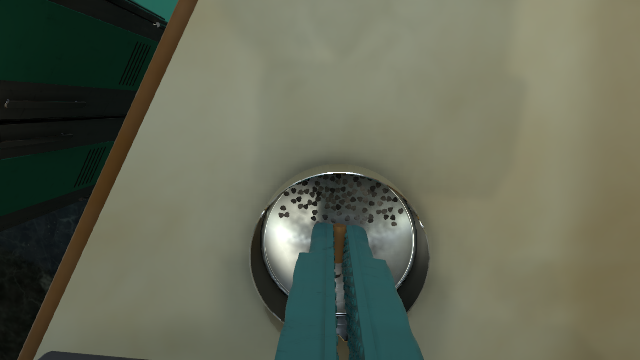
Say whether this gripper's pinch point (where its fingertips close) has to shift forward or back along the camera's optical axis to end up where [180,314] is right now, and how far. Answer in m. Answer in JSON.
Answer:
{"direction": "forward", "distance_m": 0.024}

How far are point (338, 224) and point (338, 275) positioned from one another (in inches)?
1.14

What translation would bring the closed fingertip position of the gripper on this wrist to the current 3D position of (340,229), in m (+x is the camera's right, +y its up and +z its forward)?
(0.001, 0.010, -0.010)

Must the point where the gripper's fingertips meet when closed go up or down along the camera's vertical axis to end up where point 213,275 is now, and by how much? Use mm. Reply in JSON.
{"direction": "down", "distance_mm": 23}

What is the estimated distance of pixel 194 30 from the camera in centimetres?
19.4

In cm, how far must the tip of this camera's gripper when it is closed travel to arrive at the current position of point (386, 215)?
3.3

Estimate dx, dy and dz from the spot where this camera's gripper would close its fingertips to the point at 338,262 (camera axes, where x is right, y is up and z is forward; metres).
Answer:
(0.000, -0.009, -0.006)

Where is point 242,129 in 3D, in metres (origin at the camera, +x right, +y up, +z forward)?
(-0.044, 0.029, 0.204)

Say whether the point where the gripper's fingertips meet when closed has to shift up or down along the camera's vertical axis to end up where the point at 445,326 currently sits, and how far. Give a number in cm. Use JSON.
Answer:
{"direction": "down", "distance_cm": 5.6}

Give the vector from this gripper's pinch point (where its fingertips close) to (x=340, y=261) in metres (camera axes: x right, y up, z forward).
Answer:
(0.001, -0.009, -0.005)

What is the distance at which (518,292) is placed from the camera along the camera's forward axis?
8.62 inches

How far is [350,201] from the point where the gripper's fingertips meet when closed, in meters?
0.03

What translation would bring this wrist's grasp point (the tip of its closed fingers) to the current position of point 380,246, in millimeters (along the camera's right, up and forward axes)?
(26, -3, 9)

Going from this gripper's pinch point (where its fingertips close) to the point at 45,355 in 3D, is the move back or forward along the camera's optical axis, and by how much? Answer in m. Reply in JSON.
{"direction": "back", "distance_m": 0.134}

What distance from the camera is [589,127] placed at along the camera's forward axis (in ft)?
0.65

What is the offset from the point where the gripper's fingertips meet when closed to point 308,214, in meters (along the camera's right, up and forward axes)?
(-0.017, 0.016, 0.006)

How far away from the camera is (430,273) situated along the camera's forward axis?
0.22m

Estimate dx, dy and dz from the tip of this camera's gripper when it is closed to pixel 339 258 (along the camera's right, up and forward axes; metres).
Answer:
(0.001, -0.007, -0.006)
